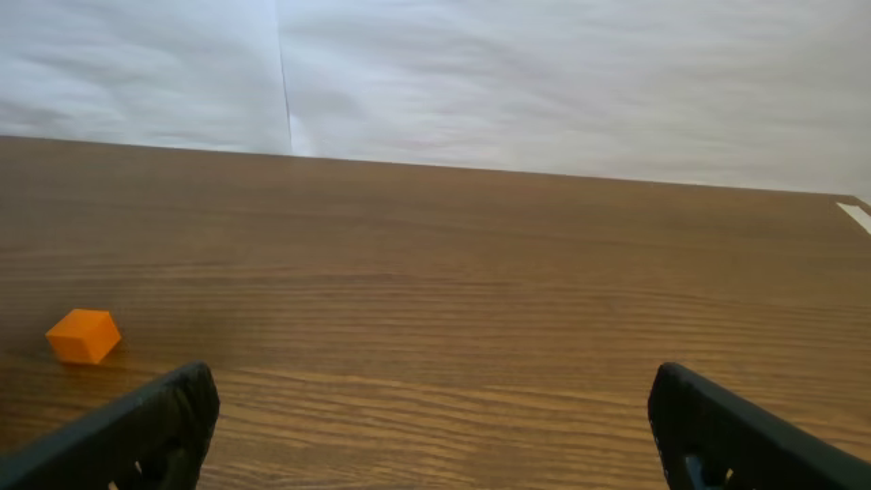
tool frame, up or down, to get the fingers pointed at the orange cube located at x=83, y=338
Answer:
down
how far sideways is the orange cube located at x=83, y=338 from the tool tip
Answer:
24.0 centimeters to the left
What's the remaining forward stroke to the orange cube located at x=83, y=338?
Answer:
roughly 15.7 centimeters
